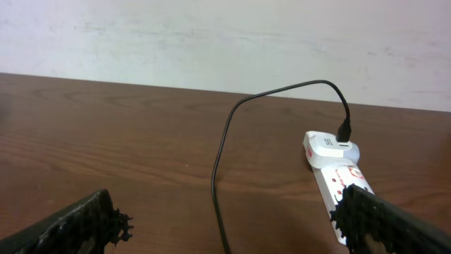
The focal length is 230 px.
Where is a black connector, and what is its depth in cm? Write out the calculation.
Location: (343, 135)
Edge pixels: (341, 142), (347, 118)
Apparent size = √((347 − 341)² + (142 − 118)²) = 25 px
Actual size ≈ 3.7 cm
Depth = focal length × actual size ÷ apparent size = 230 × 3.7 ÷ 25 = 34.0 cm
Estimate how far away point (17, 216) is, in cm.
27.0
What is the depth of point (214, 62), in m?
0.58
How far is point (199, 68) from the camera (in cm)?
59.8
